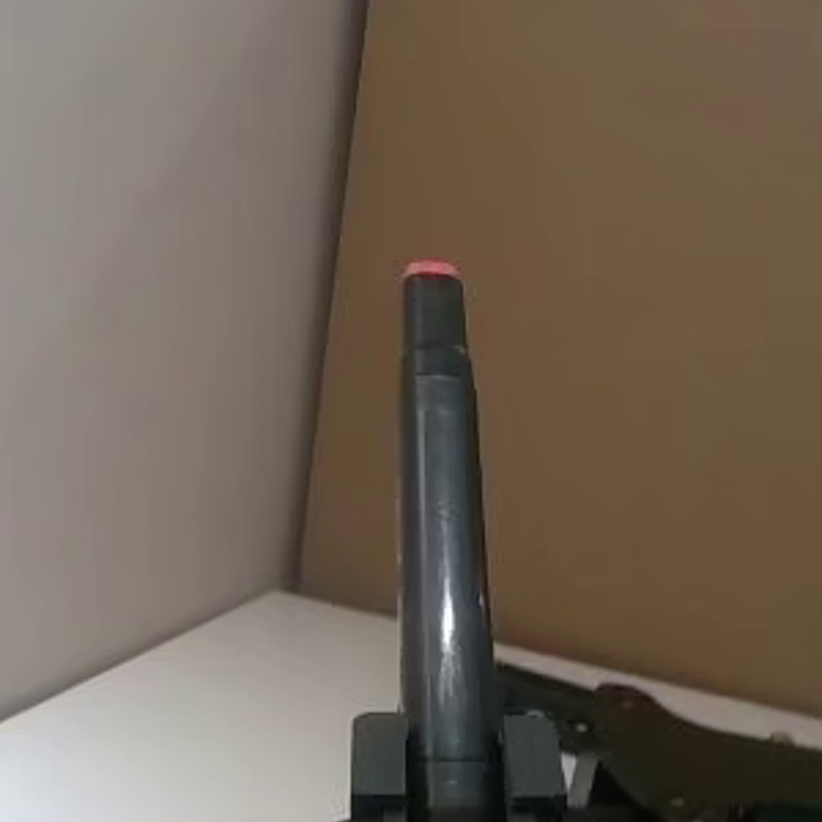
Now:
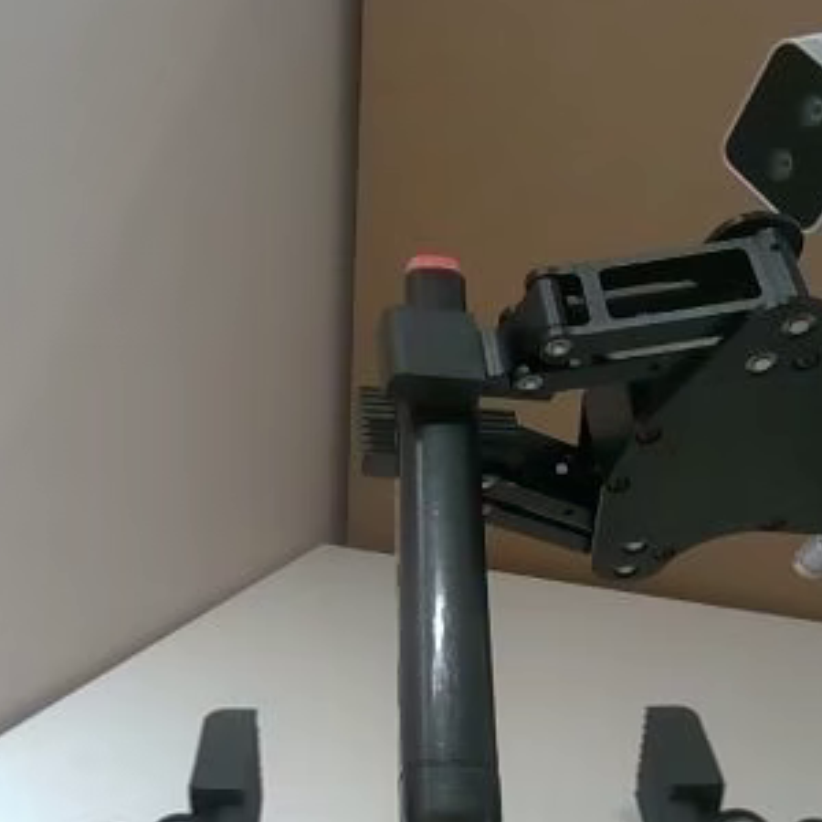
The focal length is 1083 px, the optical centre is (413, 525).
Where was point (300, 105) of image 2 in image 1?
[291, 156]
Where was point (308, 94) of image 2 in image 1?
[300, 146]
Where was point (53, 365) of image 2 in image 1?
[27, 385]
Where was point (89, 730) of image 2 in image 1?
[27, 755]
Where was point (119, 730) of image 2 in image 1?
[58, 757]
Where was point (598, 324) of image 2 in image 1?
moved
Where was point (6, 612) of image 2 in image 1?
out of view
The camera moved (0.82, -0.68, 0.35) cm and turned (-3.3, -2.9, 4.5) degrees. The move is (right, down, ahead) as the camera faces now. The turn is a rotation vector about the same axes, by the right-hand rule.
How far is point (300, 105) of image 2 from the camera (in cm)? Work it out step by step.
In image 1: (291, 156)
Lens distortion: small
Without the rotation = (291, 156) rotated by (3.3, 2.9, -4.5) degrees = (313, 96)
Parallax in x = 313 - 300 = 13 px
Pixels from centre = 313 - 413 = -100 px
Depth = (focal length × move right - pixels from centre × move ahead) / parallax = (1083 × 0.82 - (-100) × 0.35) / 13 = (888.06 - (-35)) / 13 = 923.06 / 13 = 71.0 cm
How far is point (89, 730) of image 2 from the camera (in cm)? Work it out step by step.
In image 1: (27, 755)
Lens distortion: small
Without the rotation = (27, 755) rotated by (3.3, 2.9, -4.5) degrees = (108, 714)
Parallax in x = 108 - 89 = 19 px
Pixels from centre = 108 - 413 = -305 px
Depth = (focal length × move right - pixels from centre × move ahead) / parallax = (1083 × 0.82 - (-305) × 0.35) / 19 = (888.06 - (-106.75)) / 19 = 994.81 / 19 = 52.4 cm
